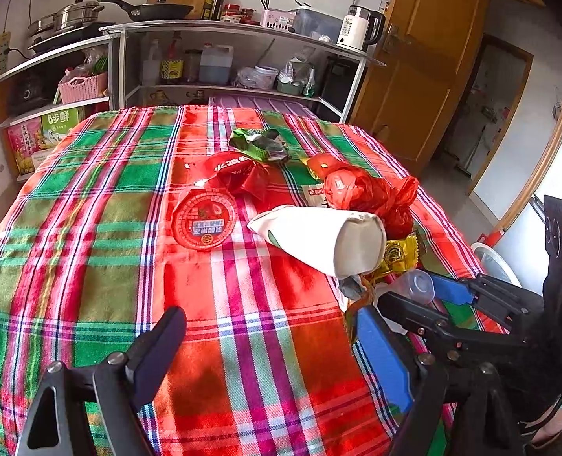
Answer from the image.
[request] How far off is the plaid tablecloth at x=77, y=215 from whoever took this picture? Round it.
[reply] 0.15 meters
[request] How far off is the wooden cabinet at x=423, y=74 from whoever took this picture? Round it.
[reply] 1.00 meters
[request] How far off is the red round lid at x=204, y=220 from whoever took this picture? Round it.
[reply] 0.15 meters
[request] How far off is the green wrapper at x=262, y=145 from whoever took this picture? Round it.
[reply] 0.24 meters
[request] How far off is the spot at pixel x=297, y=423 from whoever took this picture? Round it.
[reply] 0.10 meters
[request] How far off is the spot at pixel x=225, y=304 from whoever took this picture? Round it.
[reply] 0.14 meters
